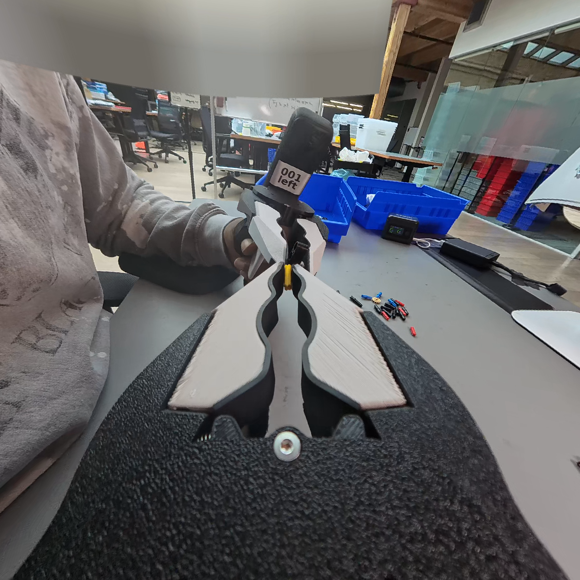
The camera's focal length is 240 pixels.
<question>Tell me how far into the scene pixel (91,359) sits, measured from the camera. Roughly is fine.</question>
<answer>approx. 22 centimetres</answer>
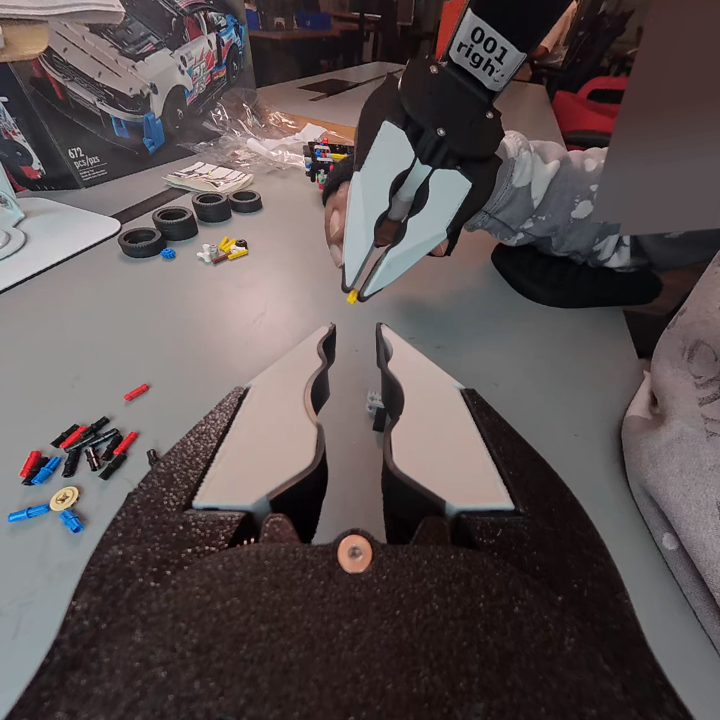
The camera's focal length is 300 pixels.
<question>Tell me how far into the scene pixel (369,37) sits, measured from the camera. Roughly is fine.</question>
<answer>approx. 345 centimetres</answer>
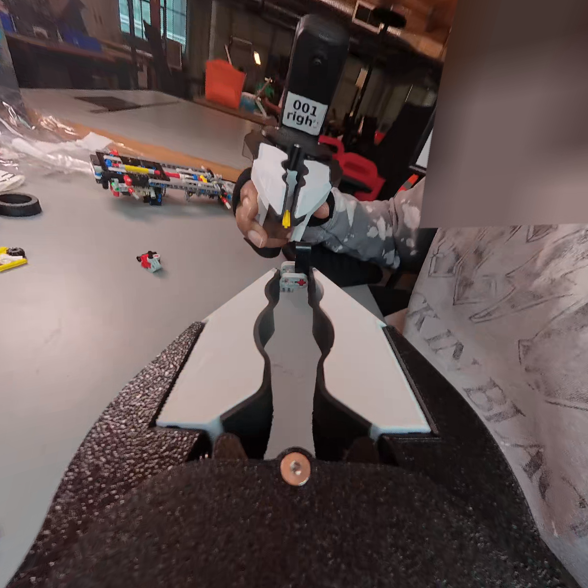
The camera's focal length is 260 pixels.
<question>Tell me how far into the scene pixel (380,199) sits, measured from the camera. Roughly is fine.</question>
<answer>approx. 109 centimetres</answer>
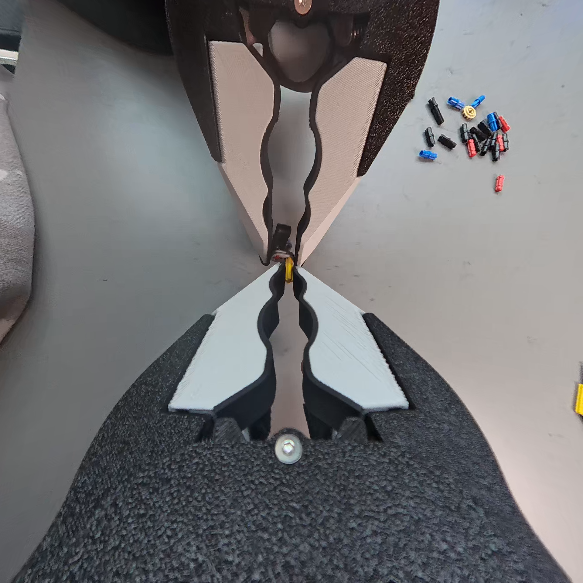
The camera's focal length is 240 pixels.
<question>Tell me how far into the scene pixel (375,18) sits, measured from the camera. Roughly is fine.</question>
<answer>approx. 8 centimetres</answer>
